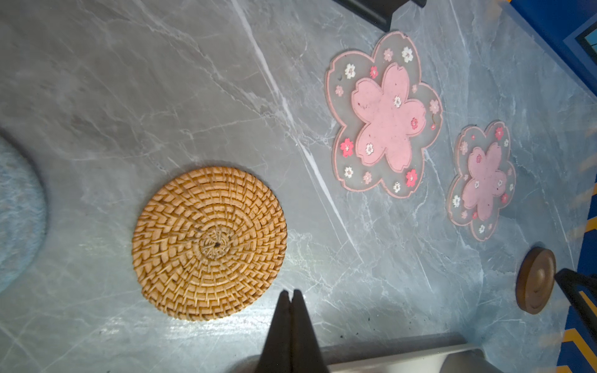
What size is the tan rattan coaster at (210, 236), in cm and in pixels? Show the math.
Real span ≈ 10.5 cm
Edge pixels: (187, 173), (231, 313)
Apparent span = √((231 - 187)² + (313 - 173)²) = 147 px
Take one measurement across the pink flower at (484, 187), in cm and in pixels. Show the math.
Real span ≈ 9.6 cm
Edge pixels: (479, 217), (492, 144)
Apparent span = √((492 - 479)² + (217 - 144)²) = 74 px
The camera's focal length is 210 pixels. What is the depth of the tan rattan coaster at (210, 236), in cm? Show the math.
Depth = focal length · real span / apparent span = 210 · 10.5 / 147 = 15.0 cm
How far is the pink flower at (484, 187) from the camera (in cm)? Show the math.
Depth = focal length · real span / apparent span = 210 · 9.6 / 74 = 27.2 cm
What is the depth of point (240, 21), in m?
0.15
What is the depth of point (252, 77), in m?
0.16
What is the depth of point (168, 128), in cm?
14.1
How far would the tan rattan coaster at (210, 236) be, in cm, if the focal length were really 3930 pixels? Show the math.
Depth = focal length · real span / apparent span = 3930 · 10.5 / 147 = 280.7 cm
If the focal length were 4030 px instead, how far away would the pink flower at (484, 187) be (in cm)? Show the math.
Depth = focal length · real span / apparent span = 4030 · 9.6 / 74 = 522.8 cm
